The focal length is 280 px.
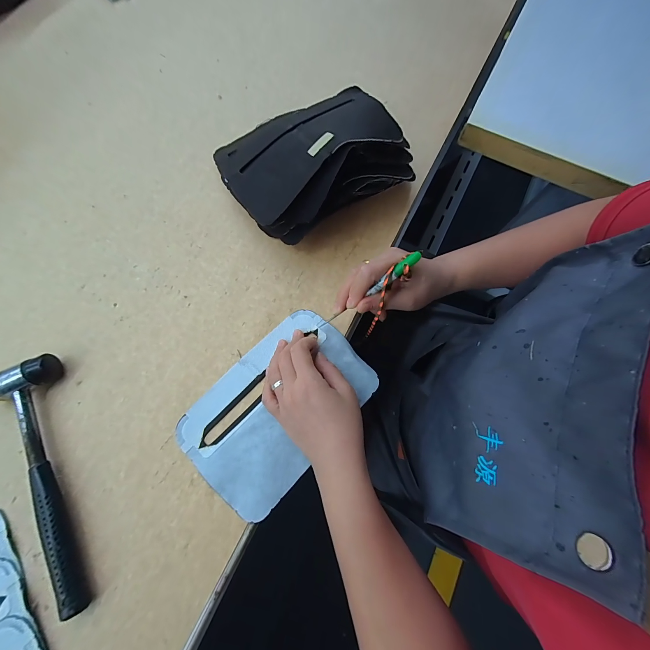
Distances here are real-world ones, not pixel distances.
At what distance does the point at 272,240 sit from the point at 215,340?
14.0 cm

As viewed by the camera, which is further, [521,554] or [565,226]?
[565,226]

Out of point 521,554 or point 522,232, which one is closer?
point 521,554

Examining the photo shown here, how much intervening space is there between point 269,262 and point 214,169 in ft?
0.515

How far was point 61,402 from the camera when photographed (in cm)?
29.9

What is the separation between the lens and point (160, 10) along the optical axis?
1.476 feet

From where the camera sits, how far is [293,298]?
0.331 meters

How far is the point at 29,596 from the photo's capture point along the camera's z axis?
0.824 feet

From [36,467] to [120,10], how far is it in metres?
0.669

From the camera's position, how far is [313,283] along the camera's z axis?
1.099 feet

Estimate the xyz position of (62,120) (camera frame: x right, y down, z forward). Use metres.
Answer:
(-0.365, -0.283, 0.389)

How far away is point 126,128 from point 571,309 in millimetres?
553

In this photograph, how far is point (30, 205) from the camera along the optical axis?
0.359m

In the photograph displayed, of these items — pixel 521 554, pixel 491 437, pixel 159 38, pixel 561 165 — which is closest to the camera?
pixel 521 554

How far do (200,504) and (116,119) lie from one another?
1.664 ft

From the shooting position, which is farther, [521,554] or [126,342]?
[126,342]

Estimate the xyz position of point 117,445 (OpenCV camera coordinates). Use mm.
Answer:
(-213, 123, 287)

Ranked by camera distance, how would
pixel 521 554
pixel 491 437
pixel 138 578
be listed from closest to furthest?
pixel 521 554 → pixel 491 437 → pixel 138 578

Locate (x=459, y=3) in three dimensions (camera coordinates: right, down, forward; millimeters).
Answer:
(213, -510, 445)

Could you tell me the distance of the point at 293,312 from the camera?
0.327 metres

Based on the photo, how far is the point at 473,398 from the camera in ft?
0.750

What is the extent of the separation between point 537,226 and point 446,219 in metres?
0.929

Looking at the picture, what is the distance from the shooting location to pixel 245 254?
1.142ft
